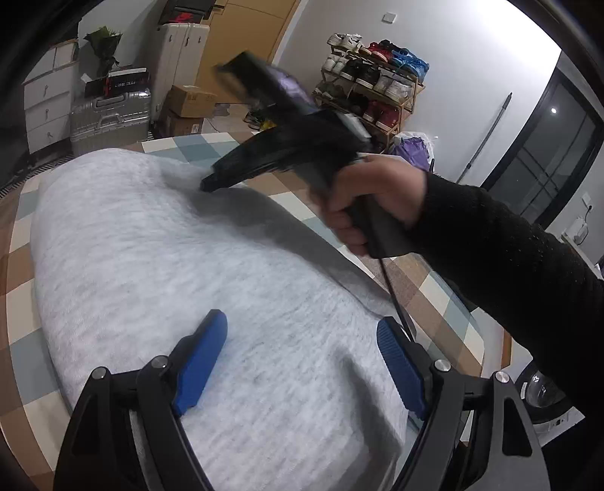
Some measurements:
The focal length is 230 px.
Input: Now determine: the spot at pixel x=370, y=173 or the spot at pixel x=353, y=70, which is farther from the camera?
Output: The spot at pixel x=353, y=70
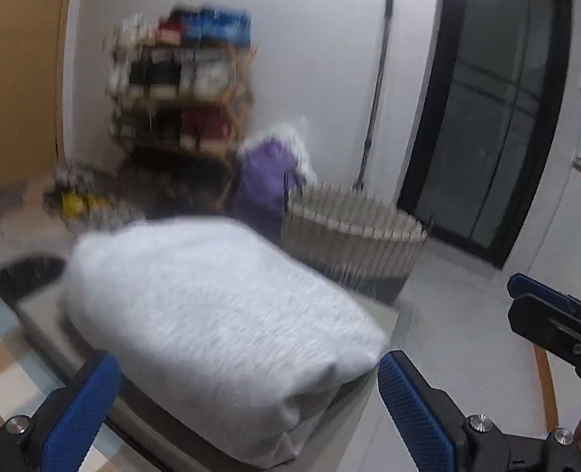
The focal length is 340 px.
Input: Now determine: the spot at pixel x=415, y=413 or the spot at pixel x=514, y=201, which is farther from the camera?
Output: The spot at pixel x=514, y=201
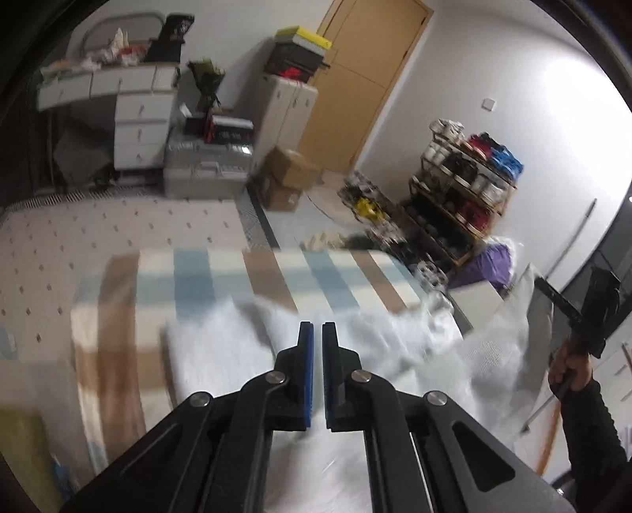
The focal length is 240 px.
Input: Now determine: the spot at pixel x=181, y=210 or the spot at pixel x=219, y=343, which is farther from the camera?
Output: The spot at pixel x=181, y=210
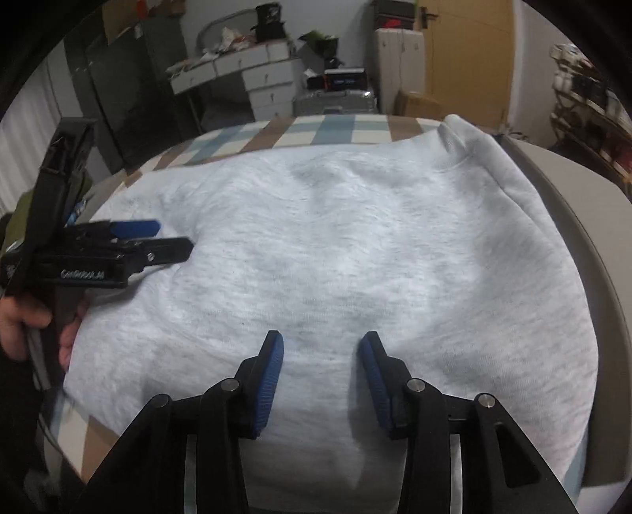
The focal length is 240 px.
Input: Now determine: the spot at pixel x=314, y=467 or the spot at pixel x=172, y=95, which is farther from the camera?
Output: The spot at pixel x=172, y=95
